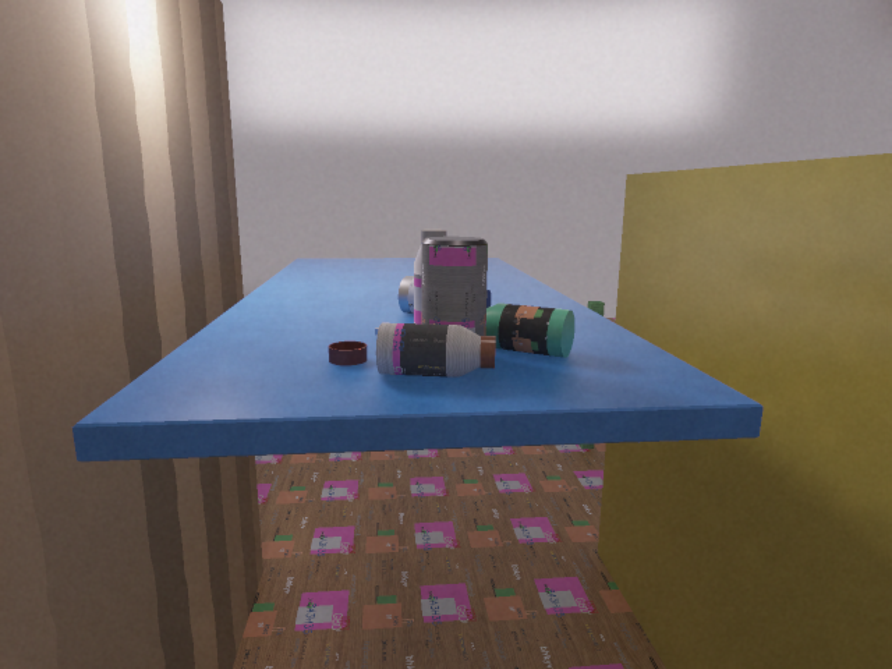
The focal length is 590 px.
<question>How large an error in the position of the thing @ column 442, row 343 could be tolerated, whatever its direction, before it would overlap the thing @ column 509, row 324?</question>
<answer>63 millimetres</answer>
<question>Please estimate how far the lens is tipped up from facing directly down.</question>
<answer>77 deg</answer>
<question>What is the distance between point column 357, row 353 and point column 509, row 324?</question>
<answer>159 millimetres</answer>
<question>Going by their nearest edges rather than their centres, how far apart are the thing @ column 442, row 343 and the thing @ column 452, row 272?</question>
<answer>8 millimetres</answer>
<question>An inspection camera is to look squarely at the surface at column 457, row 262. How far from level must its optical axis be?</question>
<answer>0 deg</answer>
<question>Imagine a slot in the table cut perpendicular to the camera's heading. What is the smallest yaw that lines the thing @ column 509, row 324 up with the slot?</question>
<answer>27 deg</answer>
